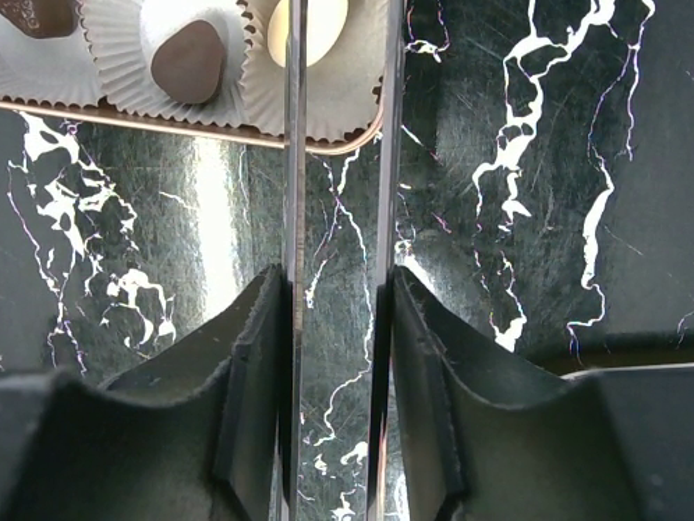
How wide does the hand have to open to take the dark chocolate at (188,61)? Roughly is fine.
approx. 32 mm
how far away is the dark chocolate at (188,61) from the camera in this shot
Roughly is fine.
approx. 224 mm
Not the pixel distance, the real one: how far is the cream chocolate at (314,22) from the dark chocolate at (188,61)? Roughly is fine.
approx. 54 mm
